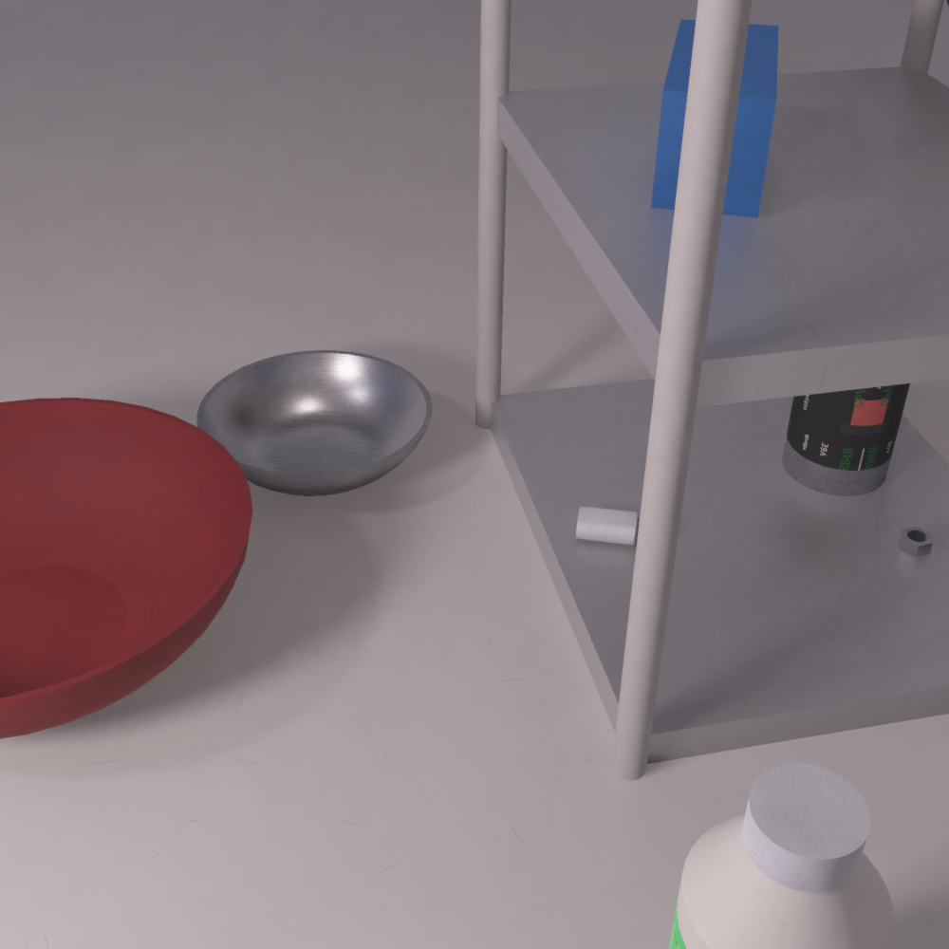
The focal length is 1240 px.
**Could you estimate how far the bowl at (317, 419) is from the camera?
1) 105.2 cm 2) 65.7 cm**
2) 65.7 cm

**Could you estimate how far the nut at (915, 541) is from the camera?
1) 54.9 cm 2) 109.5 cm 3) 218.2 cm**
1) 54.9 cm

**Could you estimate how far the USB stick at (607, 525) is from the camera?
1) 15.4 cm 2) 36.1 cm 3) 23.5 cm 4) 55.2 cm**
4) 55.2 cm

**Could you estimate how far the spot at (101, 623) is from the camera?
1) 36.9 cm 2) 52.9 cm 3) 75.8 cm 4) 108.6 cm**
2) 52.9 cm

